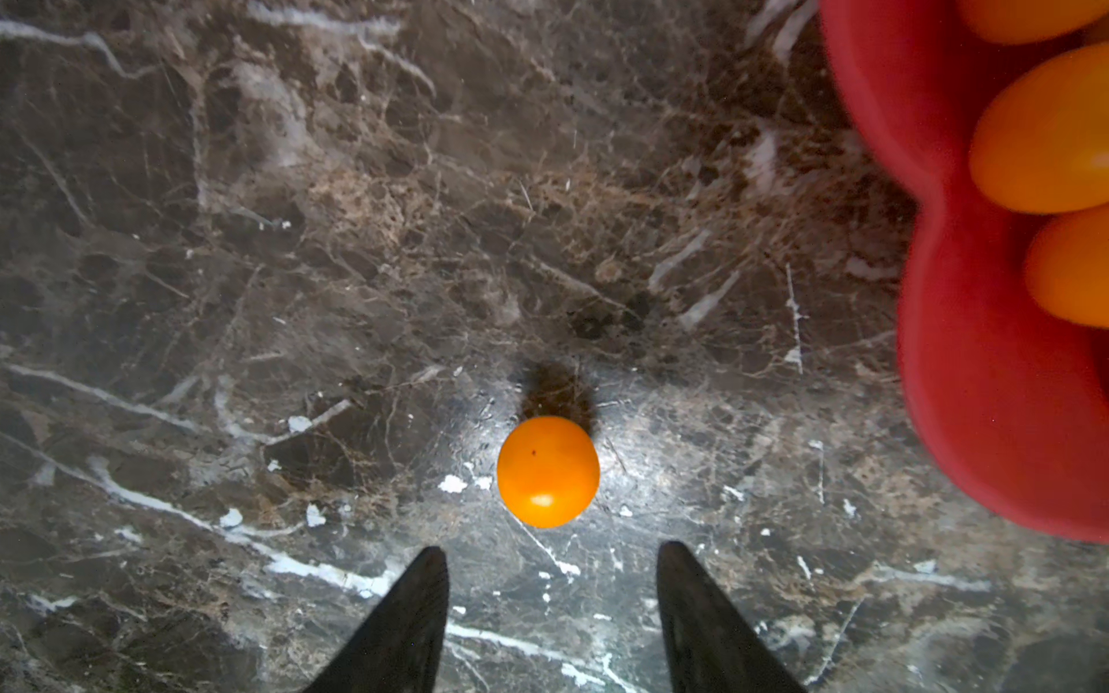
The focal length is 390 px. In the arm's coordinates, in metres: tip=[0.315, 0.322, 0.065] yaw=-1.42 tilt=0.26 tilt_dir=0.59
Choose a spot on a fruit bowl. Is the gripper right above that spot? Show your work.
Fruit bowl: at (1007, 402)
Spot straight below the gripper: (563, 506)
Gap right in the picture ~ 0.101 m
Gap up in the picture ~ 0.039 m
Picture right, in the arm's axes = (cos(yaw), sin(yaw)) = (cos(-1.42), sin(-1.42)) = (0.150, -0.989)
Picture up, in the arm's axes = (-sin(yaw), cos(yaw)) = (0.989, 0.150)
Move = gap right * picture right + gap up * picture up = 0.101 * (0.150, -0.989) + 0.039 * (0.989, 0.150) = (0.054, -0.094) m
Goal = tip + move = (0.315, 0.322) + (0.054, -0.094) = (0.369, 0.228) m
Distance to move = sqrt(0.054**2 + (-0.094)**2) = 0.108 m
Lined up (within 0.02 m)? 0.108 >= 0.02, so no
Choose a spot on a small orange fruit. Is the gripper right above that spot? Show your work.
Small orange fruit: at (549, 465)
Spot straight below the gripper: (563, 506)
Gap right in the picture ~ -0.005 m
Gap up in the picture ~ 0.011 m
Picture right, in the arm's axes = (cos(yaw), sin(yaw)) = (cos(-1.42), sin(-1.42)) = (0.150, -0.989)
Picture up, in the arm's axes = (-sin(yaw), cos(yaw)) = (0.989, 0.150)
Move = gap right * picture right + gap up * picture up = -0.005 * (0.150, -0.989) + 0.011 * (0.989, 0.150) = (0.010, 0.007) m
Goal = tip + move = (0.315, 0.322) + (0.010, 0.007) = (0.325, 0.329) m
Distance to move = sqrt(0.010**2 + 0.007**2) = 0.012 m
Lined up (within 0.02 m)? 0.012 < 0.02, so yes
